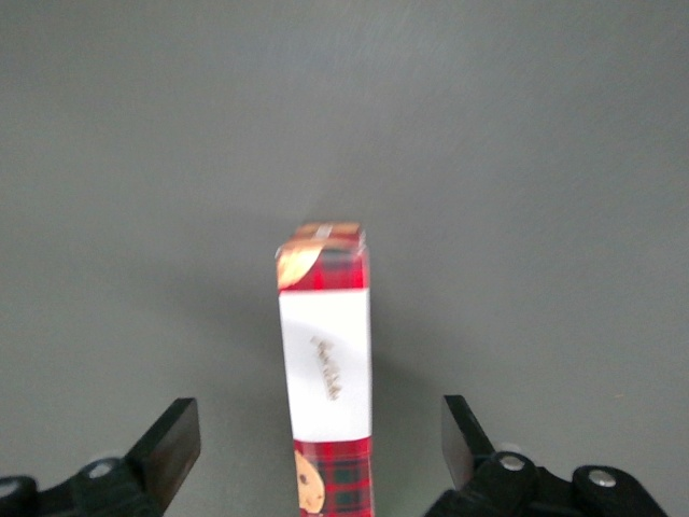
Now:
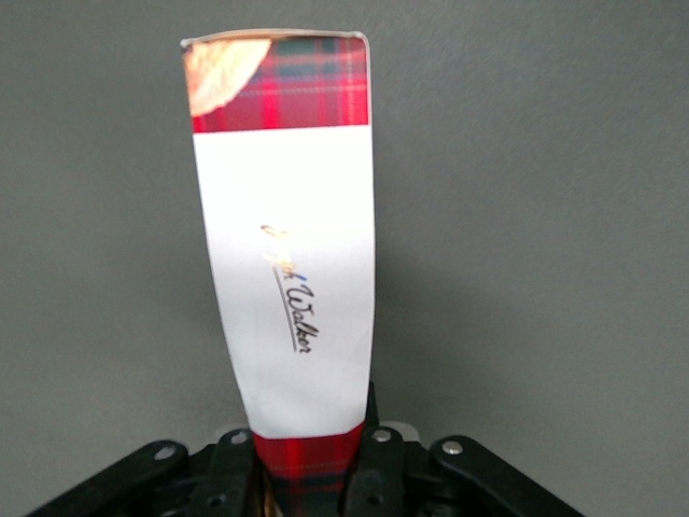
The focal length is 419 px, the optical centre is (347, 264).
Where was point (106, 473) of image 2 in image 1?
on the gripper
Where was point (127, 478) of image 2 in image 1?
on the gripper
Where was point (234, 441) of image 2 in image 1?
on the gripper
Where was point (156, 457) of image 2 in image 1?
on the gripper
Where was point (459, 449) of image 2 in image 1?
on the gripper
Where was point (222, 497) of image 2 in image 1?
on the gripper
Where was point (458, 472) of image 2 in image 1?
on the gripper
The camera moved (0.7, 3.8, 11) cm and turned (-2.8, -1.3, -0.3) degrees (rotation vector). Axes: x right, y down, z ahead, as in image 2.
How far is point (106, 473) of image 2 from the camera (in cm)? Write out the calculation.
Same point in image 1: it moves with the camera, so can't triangulate
Depth by eye ~ 10.1 cm
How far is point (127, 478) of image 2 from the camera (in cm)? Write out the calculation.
Same point in image 1: it moves with the camera, so can't triangulate
Depth by eye ~ 9.9 cm
